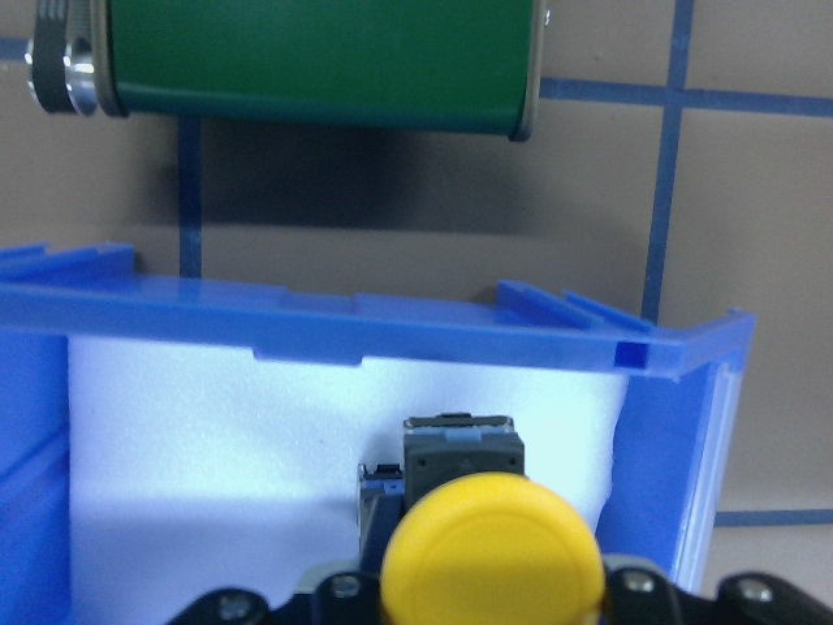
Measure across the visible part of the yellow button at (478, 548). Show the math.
True size: about 4.1 cm
Edge pixels: (388, 548), (598, 548)
Apparent size = 598 - 388 = 210 px
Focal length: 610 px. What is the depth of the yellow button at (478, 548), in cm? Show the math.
Depth = focal length * true size / apparent size = 610 * 4.1 / 210 = 11.9 cm
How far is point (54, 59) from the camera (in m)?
0.209
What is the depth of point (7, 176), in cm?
27.4
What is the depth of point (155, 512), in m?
0.281
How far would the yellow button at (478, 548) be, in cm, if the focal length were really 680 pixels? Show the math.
Depth = focal length * true size / apparent size = 680 * 4.1 / 210 = 13.3 cm
